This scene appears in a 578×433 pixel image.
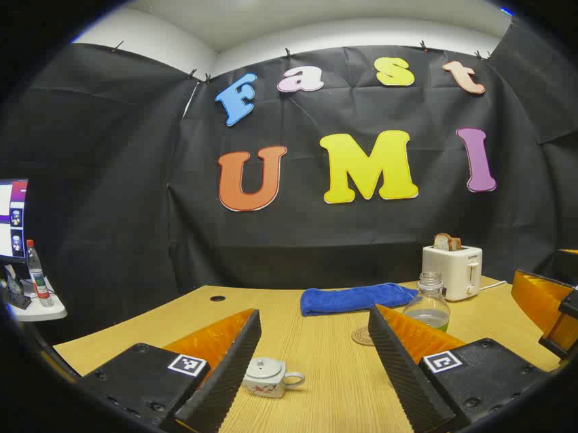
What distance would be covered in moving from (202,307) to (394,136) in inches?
36.76

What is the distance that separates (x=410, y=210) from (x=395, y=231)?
0.321 ft

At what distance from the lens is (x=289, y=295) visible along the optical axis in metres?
0.697

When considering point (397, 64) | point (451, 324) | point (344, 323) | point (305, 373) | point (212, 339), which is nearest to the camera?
point (212, 339)

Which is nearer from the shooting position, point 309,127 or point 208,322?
point 208,322

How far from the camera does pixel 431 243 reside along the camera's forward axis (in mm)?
614

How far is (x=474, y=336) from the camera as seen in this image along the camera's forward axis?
23.2cm

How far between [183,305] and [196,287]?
33.2 centimetres

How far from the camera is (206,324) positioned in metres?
0.462

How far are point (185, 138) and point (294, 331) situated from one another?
42.95 inches

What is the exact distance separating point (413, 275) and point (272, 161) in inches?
28.83

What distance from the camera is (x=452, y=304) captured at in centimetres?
40.0

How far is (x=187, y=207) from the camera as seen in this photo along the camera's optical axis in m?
0.914

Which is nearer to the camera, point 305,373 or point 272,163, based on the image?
point 305,373

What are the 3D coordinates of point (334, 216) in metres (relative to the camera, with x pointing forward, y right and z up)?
(0.738, 0.157, -0.001)

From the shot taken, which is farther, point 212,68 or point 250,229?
point 212,68

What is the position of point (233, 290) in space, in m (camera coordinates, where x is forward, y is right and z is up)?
(0.775, -0.218, -0.321)

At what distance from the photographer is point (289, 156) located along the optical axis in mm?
830

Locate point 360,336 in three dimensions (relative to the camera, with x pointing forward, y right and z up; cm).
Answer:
(36.0, 13.7, -27.7)

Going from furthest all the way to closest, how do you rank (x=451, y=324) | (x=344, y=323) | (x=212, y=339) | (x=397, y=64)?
(x=397, y=64), (x=344, y=323), (x=451, y=324), (x=212, y=339)

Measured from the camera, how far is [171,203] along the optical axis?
929mm

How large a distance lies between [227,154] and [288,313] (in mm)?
792

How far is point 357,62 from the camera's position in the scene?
0.787 m
